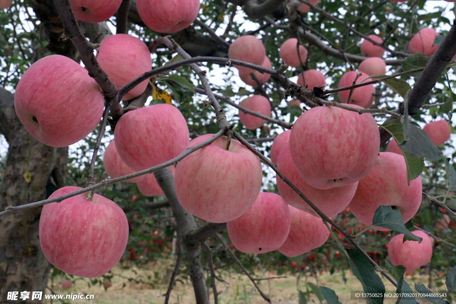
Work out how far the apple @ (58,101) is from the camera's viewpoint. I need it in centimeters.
41.1 cm
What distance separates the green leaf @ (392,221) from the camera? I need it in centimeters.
39.2 cm
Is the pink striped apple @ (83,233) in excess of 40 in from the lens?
Nope
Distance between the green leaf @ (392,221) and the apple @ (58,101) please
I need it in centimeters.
32.5 cm
